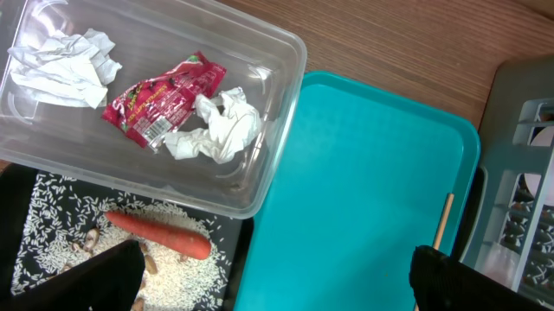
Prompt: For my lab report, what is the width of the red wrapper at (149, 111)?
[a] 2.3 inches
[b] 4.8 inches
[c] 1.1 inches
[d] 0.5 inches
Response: a

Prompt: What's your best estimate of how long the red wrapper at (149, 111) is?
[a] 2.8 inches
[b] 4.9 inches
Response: b

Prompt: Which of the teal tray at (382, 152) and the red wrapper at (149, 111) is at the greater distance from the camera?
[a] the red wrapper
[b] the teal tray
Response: b

